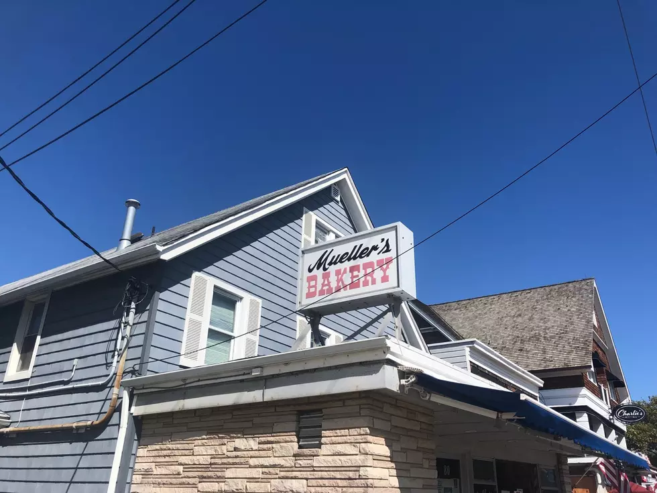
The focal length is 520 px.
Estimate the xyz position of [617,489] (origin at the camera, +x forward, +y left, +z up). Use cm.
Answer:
(1602, -887, -746)

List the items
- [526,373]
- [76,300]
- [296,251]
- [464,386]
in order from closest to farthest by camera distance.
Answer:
[464,386] < [76,300] < [296,251] < [526,373]

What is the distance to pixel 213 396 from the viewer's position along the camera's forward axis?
20.9 ft

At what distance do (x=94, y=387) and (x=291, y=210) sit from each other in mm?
5534

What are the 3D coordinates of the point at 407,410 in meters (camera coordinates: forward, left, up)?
(5.78, -0.88, -1.82)

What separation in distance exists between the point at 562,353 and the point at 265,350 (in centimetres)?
1380

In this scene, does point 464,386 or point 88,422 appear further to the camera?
point 88,422

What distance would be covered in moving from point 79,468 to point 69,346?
2.15 metres

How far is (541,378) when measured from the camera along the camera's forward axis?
63.6ft

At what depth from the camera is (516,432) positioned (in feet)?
23.8

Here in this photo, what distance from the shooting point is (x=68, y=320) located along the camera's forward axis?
909cm

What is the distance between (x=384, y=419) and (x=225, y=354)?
432cm

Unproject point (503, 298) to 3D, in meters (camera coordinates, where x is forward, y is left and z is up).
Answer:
(24.45, -8.20, -2.42)

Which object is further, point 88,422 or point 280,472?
point 88,422

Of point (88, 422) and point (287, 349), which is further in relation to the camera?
point (287, 349)

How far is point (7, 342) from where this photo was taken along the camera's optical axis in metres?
10.1

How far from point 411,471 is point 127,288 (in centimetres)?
503

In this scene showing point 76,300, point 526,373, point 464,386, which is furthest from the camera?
point 526,373

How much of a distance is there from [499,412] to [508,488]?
4.36m

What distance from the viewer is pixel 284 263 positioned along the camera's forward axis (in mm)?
11094

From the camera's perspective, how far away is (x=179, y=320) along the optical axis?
8273 mm

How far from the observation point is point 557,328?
20.7 meters

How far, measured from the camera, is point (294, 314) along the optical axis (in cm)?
1084
